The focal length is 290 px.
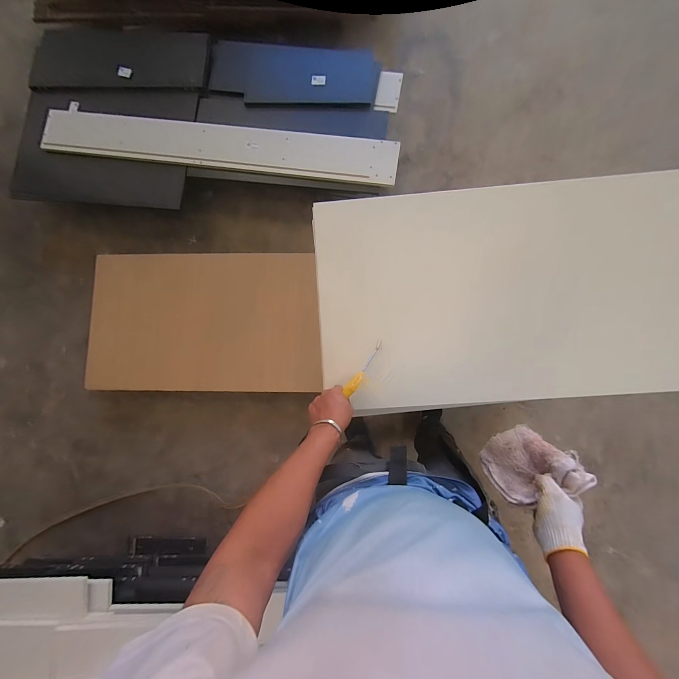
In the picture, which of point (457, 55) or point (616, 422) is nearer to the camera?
point (616, 422)

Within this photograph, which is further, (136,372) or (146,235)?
(146,235)

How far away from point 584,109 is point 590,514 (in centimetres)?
175.0

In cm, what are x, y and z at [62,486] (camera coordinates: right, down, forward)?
(-128.5, 68.1, 134.2)

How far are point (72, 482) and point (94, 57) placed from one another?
191.7 centimetres

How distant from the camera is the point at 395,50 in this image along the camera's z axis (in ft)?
4.623

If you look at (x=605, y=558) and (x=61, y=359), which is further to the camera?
(x=61, y=359)

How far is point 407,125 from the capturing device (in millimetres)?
1369

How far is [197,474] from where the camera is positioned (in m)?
1.302

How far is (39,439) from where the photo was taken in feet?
4.403

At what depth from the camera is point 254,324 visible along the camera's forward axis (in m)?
1.279

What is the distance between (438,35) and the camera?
134.4 cm

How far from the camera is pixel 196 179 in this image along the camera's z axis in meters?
1.277

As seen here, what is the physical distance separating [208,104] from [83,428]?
5.220 ft

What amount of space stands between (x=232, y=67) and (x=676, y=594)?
274.9 centimetres

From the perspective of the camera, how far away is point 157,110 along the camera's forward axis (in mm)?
1311

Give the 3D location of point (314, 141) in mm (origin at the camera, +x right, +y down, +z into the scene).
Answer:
(-107, -828, 1211)

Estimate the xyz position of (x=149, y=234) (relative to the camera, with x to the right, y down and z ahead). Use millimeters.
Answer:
(-955, -524, 1450)

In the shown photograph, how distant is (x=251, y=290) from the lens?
1270mm

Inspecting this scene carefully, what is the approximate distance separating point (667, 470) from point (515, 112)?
171.4 cm

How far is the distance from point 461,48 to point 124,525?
265.9 cm
